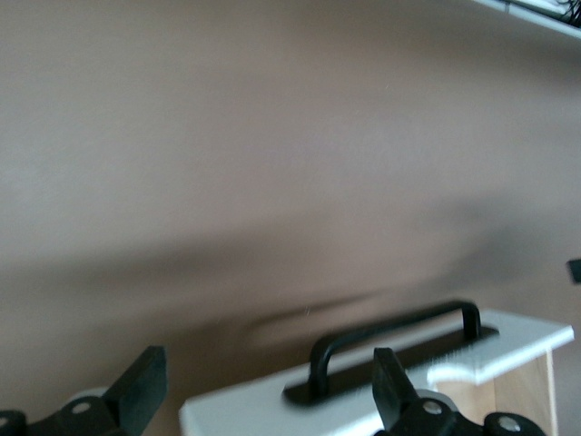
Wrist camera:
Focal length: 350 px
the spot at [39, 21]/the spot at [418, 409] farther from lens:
the spot at [39, 21]
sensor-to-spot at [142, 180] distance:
298 millimeters
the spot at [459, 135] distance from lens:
512 millimeters
